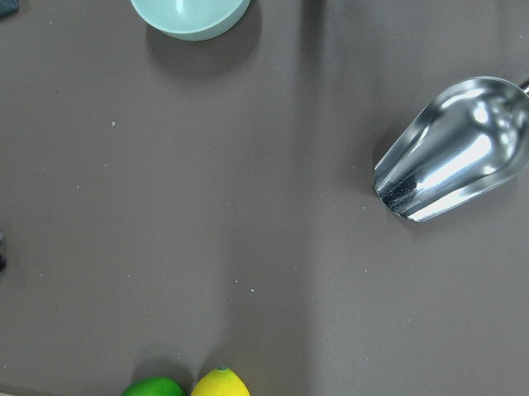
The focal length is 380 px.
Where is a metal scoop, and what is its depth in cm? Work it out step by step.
Location: (455, 149)
Edge pixels: (433, 100), (481, 194)
Size in pixels = √((481 − 433)² + (194 − 100)²) = 106 px
Real size ≈ 9.6 cm
Distance from the camera = focal length × real size / size in pixels = 380 × 9.6 / 106 = 34.4 cm
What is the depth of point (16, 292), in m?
0.450
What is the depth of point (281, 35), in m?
0.414
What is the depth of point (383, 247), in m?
0.382
